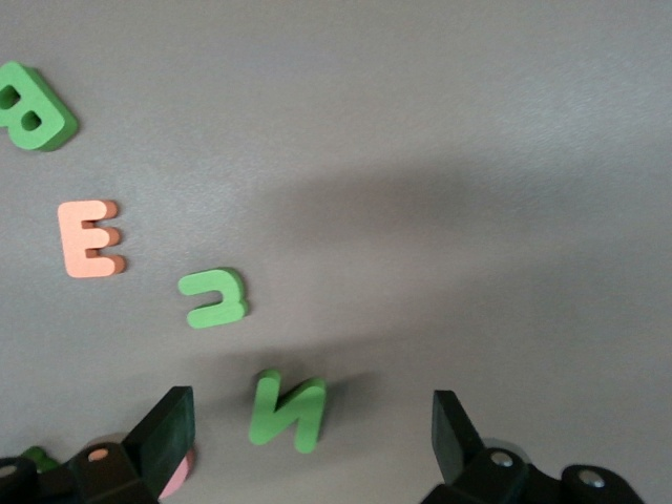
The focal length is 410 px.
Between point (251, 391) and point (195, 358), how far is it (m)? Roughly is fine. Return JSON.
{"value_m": 0.03}
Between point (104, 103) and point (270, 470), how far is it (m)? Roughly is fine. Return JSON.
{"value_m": 0.17}
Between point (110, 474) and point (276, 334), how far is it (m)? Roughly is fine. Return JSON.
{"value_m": 0.09}
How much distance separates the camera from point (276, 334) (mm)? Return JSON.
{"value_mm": 178}
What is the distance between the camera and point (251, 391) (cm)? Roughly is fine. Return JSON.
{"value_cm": 18}
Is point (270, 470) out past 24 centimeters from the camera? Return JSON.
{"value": false}
